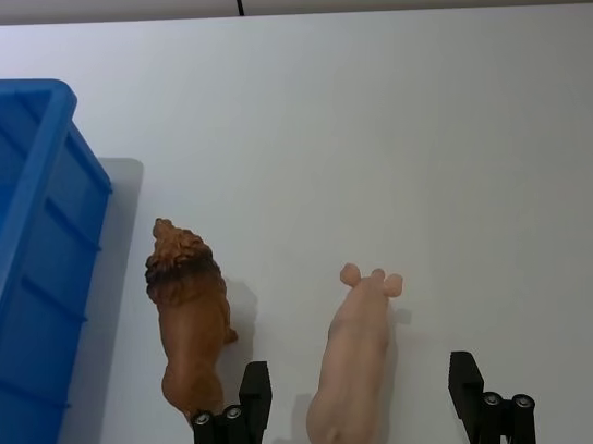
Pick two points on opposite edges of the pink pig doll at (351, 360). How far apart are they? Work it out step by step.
Actual span ≈ 3.0 cm
Opposite edges: (323, 355), (386, 368)
Span in pixels = √((386 - 323)² + (368 - 355)²) = 64 px
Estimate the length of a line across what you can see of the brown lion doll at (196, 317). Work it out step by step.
Actual span ≈ 3.1 cm
Opposite edges: (159, 323), (229, 312)
Span in pixels = √((229 - 159)² + (323 - 312)²) = 71 px
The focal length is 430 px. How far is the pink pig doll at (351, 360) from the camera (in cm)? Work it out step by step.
Distance = focal length · actual span / span in pixels = 430 · 3.0 / 64 = 20.2 cm
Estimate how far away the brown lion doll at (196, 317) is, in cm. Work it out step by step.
Distance = focal length · actual span / span in pixels = 430 · 3.1 / 71 = 18.8 cm
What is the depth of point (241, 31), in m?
0.38
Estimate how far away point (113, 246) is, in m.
0.27
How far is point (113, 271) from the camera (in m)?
0.26
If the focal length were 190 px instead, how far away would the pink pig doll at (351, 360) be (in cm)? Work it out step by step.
Distance = focal length · actual span / span in pixels = 190 · 3.0 / 64 = 8.9 cm
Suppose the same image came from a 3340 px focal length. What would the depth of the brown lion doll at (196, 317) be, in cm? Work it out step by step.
Distance = focal length · actual span / span in pixels = 3340 · 3.1 / 71 = 145.8 cm
